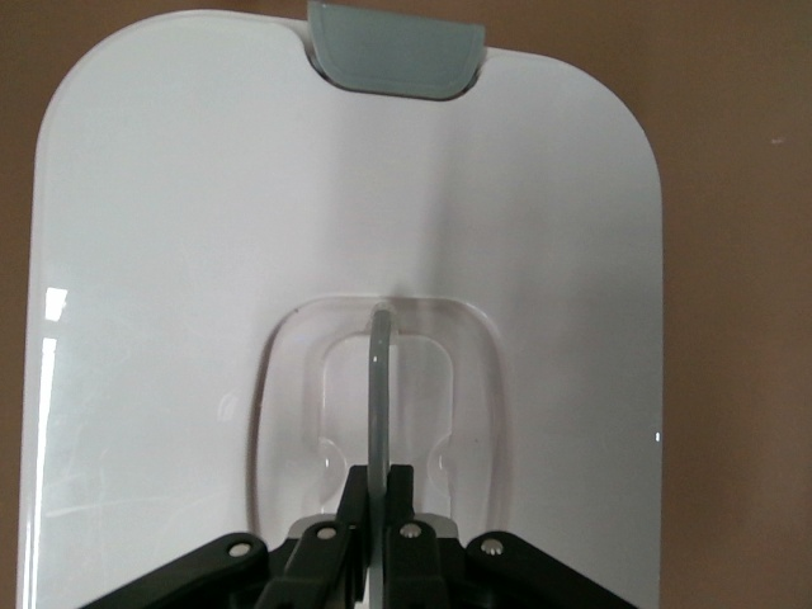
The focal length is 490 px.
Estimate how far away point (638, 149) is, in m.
0.21
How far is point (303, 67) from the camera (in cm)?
19.6
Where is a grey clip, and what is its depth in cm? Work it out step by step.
Position in the image: (371, 51)
Edge pixels: (314, 42), (477, 67)
Size in pixels = sqrt((477 - 314)^2 + (67 - 42)^2) = 165 px
True size: about 6.7 cm
Depth = focal length * true size / size in pixels = 490 * 6.7 / 165 = 19.9 cm
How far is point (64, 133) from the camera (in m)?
0.17
